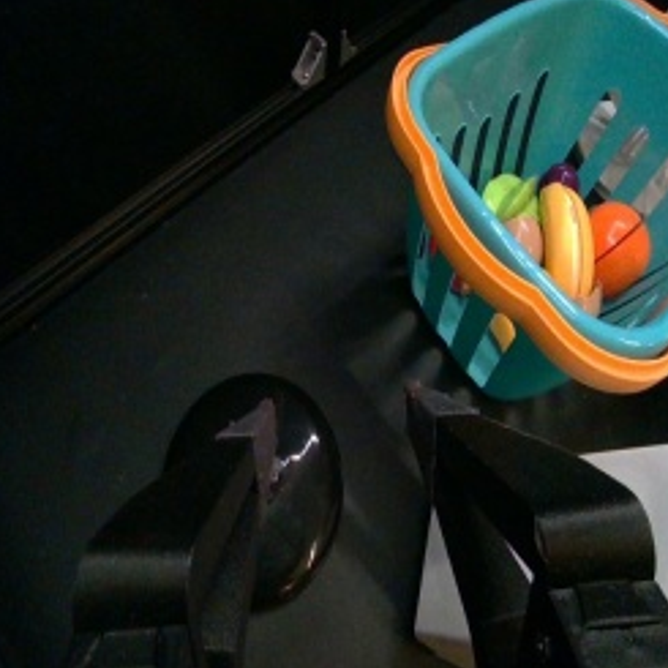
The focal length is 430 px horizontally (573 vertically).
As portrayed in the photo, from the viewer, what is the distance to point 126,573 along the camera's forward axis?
0.07 metres

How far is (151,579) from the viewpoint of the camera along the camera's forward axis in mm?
69

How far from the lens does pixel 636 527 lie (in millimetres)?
72

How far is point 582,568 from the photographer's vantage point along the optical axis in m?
0.07

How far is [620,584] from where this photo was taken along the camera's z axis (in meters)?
0.07
